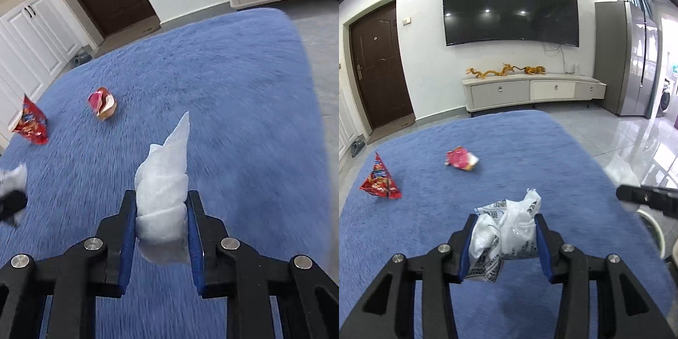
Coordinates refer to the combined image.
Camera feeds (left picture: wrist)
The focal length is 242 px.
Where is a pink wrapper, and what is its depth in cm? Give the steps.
Pixel: (102, 103)
Edges: (92, 110), (113, 96)
Size in pixels = sqrt((113 - 92)^2 + (110 - 96)^2) = 25 px
Physical size: about 3.4 cm
Depth = focal length * physical size / size in pixels = 242 * 3.4 / 25 = 32.9 cm
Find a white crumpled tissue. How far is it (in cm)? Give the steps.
Pixel: (166, 174)
Edges: (133, 188), (188, 188)
Size in pixels = 188 - 133 = 55 px
Physical size: about 2.6 cm
Depth = focal length * physical size / size in pixels = 242 * 2.6 / 55 = 11.4 cm
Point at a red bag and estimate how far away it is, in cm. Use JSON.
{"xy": [33, 124], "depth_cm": 38.3}
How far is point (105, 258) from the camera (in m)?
0.073
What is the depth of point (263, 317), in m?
0.045
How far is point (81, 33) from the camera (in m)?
2.398
